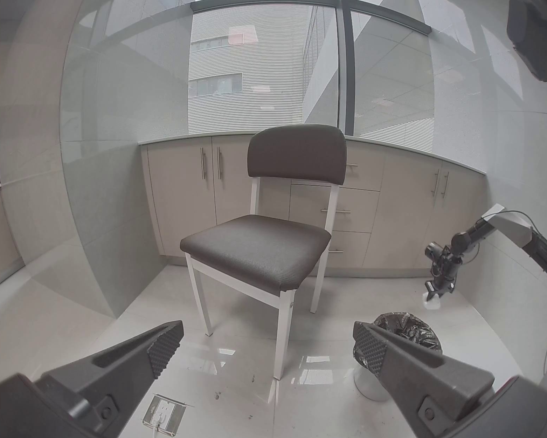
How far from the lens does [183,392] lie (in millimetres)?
392

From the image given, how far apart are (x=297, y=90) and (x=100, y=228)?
1434 mm

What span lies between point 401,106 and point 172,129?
1634 millimetres

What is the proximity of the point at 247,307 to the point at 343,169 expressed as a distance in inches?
28.74

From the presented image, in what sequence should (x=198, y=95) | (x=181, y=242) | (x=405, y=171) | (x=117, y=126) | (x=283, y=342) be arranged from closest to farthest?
(x=283, y=342), (x=181, y=242), (x=117, y=126), (x=405, y=171), (x=198, y=95)

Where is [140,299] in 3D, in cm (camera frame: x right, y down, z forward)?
(-71.1, 41.9, 76.4)

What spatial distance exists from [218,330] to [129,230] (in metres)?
0.655

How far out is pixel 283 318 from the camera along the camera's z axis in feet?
1.271

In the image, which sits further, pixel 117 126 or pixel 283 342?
pixel 117 126

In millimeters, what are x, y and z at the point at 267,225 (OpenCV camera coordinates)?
(-21, 23, 631)

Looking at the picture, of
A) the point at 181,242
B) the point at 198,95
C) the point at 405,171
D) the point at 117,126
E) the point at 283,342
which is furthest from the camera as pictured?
the point at 198,95

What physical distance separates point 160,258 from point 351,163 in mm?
1218

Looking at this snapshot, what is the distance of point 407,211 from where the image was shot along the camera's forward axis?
85.2 centimetres

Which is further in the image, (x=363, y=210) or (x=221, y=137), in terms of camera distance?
(x=363, y=210)

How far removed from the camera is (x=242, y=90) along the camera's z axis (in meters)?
1.166

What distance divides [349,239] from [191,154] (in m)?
0.915

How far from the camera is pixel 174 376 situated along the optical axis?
440 millimetres

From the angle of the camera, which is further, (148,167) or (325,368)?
(148,167)

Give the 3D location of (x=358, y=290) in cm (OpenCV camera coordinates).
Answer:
(50.1, 40.5, 95.1)

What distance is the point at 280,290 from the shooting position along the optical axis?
1.125ft

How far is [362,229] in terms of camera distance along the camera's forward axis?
90.1 centimetres

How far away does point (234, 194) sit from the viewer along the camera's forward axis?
0.877 metres

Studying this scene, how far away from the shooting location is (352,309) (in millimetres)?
807
